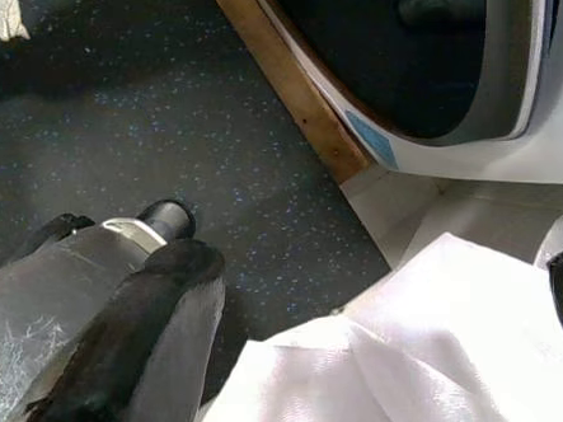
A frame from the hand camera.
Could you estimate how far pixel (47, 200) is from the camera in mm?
about 640 mm
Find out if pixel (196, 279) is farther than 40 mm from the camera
yes
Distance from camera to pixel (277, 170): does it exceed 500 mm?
yes
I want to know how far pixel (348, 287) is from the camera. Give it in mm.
about 685 mm
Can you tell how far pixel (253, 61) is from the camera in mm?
about 644 mm
